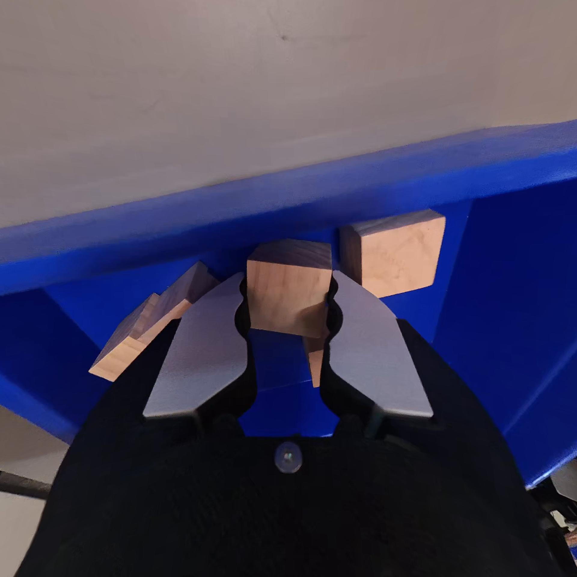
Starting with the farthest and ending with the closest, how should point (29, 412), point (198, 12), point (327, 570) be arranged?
point (29, 412) → point (198, 12) → point (327, 570)

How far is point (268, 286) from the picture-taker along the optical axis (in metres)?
0.116

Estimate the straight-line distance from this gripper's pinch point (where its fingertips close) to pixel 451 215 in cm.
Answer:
10.7

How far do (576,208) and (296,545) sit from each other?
15.1 cm

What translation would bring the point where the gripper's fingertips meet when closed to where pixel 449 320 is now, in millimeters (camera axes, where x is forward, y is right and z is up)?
(48, 128, -33)

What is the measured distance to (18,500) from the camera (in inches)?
66.61

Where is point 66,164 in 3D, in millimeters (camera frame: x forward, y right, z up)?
(112, -103, 57)

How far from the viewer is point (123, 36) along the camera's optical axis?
0.092 metres

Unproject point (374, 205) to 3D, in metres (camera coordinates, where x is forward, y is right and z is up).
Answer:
(0.053, 0.019, 0.018)

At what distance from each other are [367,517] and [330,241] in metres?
0.129

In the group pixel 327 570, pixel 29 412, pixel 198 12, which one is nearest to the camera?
pixel 327 570

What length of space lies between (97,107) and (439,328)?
0.260m

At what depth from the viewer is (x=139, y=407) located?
0.063 m

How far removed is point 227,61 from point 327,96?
0.045 meters

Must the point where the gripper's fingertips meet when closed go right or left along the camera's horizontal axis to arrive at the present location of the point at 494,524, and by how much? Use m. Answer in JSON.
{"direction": "right", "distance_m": 0.036}

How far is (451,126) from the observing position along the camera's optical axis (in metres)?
0.124

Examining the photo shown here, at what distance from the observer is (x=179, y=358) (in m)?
0.076

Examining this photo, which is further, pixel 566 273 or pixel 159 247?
pixel 566 273

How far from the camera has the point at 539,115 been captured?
0.126 metres

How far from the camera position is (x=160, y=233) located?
0.066 m

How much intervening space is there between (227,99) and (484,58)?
11.7cm

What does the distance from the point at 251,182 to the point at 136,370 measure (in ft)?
0.283

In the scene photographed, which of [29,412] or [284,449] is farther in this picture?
[29,412]

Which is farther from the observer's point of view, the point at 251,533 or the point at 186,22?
the point at 186,22

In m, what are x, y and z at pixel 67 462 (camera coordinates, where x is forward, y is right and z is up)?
(0.052, -0.048, -0.038)

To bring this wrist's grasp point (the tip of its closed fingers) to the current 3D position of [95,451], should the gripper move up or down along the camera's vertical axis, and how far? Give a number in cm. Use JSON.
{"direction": "down", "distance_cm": 4.4}

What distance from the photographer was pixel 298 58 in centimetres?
10.2
